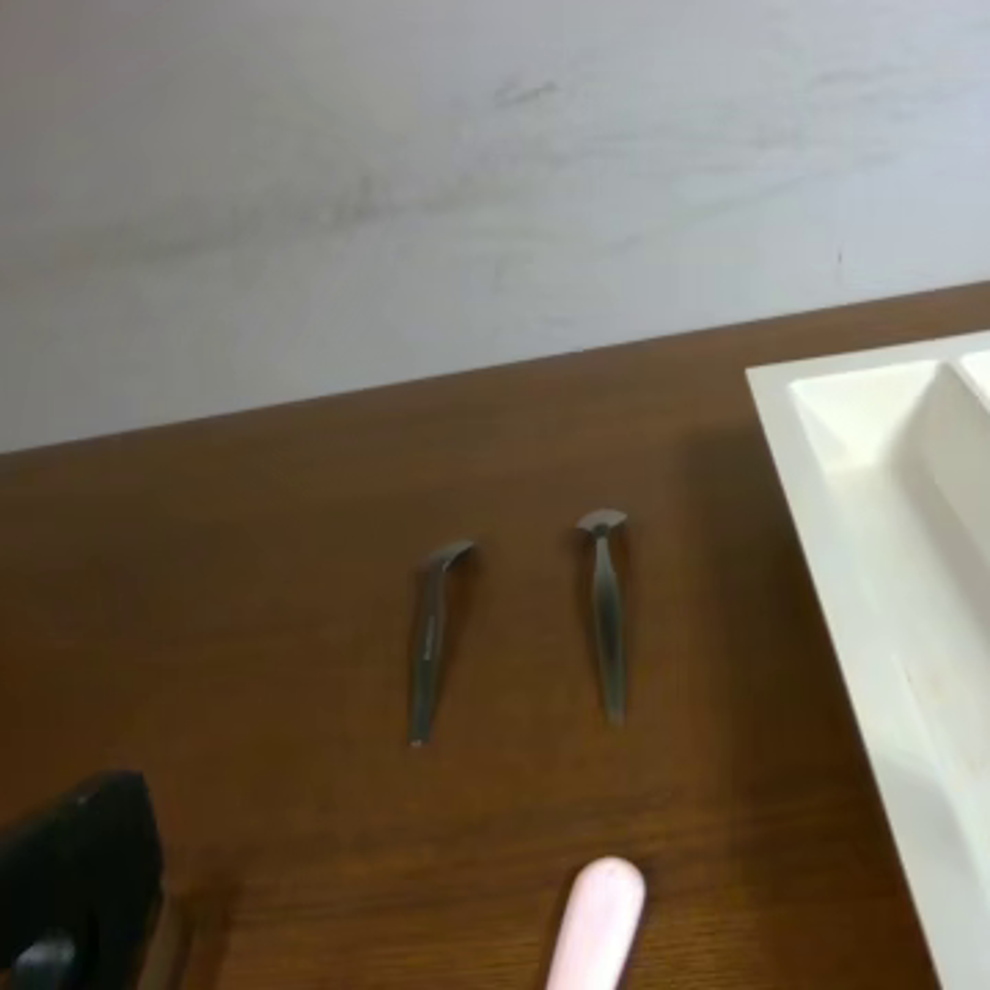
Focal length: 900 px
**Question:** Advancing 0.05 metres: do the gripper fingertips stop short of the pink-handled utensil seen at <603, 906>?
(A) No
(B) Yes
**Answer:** (B)

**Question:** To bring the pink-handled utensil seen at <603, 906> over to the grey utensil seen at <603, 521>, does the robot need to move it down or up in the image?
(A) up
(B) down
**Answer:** (A)

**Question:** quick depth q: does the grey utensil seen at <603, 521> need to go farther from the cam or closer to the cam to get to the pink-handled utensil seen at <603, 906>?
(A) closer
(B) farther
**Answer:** (A)

